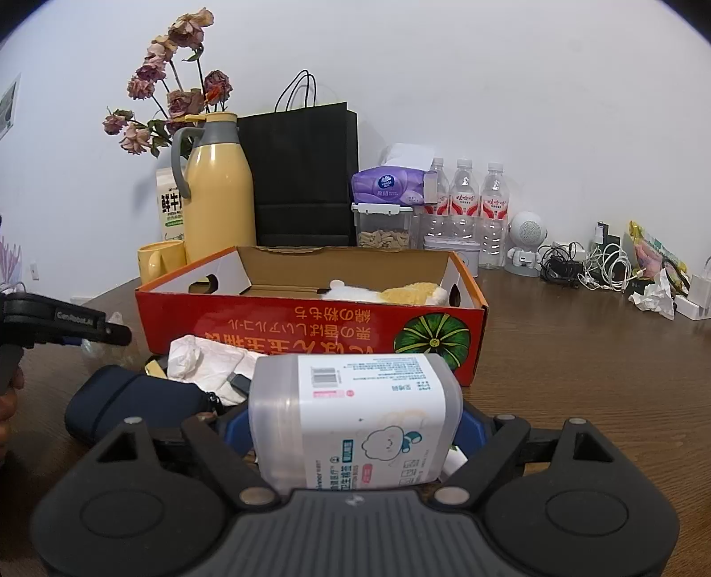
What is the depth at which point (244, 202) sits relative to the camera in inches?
22.16

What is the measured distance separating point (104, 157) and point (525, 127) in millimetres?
1238

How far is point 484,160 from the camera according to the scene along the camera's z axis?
64.6cm

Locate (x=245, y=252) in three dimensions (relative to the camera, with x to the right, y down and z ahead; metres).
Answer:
(-0.171, -0.059, 0.497)

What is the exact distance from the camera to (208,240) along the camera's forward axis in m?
0.54

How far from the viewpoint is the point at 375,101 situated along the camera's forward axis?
652mm

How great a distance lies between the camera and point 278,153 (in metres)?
0.63

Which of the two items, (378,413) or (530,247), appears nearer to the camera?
(378,413)

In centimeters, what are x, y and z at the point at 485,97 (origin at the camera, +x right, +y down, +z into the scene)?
(28.2, -42.9, 60.1)

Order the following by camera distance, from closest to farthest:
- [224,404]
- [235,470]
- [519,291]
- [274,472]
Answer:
[235,470]
[274,472]
[224,404]
[519,291]

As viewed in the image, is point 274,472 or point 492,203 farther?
point 492,203

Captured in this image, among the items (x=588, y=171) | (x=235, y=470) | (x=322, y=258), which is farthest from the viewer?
(x=588, y=171)

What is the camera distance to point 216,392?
210mm

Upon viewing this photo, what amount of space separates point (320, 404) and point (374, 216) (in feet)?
1.76

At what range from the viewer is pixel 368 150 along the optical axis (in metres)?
0.69

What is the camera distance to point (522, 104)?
588mm

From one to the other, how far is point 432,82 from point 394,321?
2.049 ft

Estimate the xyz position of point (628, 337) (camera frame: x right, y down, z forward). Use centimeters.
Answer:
(37.9, 5.6, 34.1)

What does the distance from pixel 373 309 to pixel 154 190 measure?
88.5cm

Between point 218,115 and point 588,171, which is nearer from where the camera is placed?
point 218,115

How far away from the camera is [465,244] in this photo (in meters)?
0.59

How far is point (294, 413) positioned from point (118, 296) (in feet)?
1.97

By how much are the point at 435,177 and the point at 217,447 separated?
2.017 ft
